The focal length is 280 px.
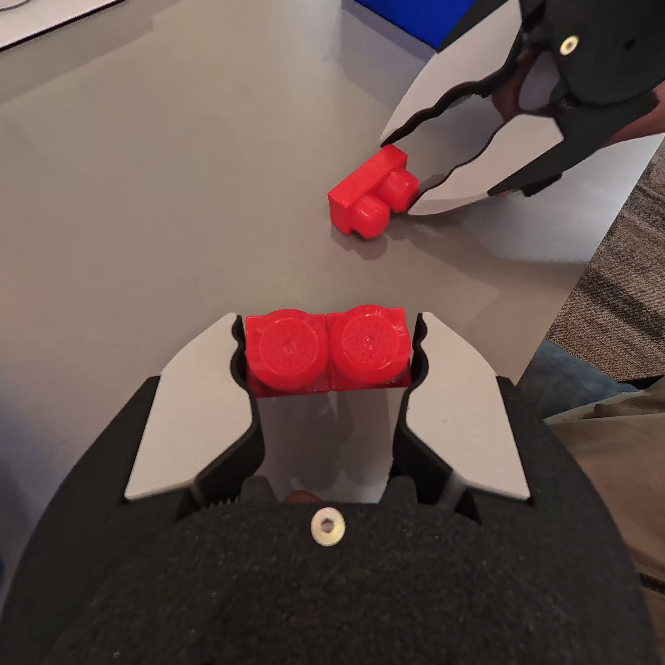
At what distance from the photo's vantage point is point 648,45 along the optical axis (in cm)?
12.1

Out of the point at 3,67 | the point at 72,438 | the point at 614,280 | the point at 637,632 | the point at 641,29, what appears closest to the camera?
the point at 637,632

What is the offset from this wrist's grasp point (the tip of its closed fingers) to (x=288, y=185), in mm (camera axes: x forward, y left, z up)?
(93, 36, 115)

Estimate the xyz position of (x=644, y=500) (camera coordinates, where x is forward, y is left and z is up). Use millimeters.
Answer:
(195, -218, -117)

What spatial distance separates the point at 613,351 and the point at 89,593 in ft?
4.758

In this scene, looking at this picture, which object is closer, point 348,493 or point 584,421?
point 348,493

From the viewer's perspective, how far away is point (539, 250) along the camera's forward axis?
0.758ft

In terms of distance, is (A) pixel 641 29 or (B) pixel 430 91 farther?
(B) pixel 430 91

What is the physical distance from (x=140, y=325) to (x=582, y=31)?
0.938 ft

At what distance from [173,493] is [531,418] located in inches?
3.45

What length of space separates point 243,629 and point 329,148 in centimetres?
30.0

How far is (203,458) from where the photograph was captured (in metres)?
0.064

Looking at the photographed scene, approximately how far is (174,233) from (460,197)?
0.208m

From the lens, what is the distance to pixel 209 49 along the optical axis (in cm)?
28.7

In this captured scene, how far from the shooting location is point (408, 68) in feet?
0.981

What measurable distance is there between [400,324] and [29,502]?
21.8 cm

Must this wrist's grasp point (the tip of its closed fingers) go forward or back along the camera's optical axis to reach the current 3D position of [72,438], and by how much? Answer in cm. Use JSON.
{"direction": "forward", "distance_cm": 2.0}

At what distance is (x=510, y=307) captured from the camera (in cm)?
21.2

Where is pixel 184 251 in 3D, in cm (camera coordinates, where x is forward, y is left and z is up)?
(20.9, 11.1, 6.1)

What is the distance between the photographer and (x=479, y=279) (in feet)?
0.717

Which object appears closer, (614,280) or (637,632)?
(637,632)

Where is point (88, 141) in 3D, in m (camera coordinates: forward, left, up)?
(0.236, 0.206, 0.162)

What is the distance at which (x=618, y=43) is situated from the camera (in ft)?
0.409

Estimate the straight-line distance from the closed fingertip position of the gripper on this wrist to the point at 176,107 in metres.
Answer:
0.269

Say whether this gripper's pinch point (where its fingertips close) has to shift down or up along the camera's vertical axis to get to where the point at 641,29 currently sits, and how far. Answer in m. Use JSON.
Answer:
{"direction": "up", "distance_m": 0.121}

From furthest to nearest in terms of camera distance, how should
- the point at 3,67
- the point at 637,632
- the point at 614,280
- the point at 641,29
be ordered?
the point at 614,280 > the point at 3,67 > the point at 641,29 > the point at 637,632

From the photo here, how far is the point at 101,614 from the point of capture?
40mm
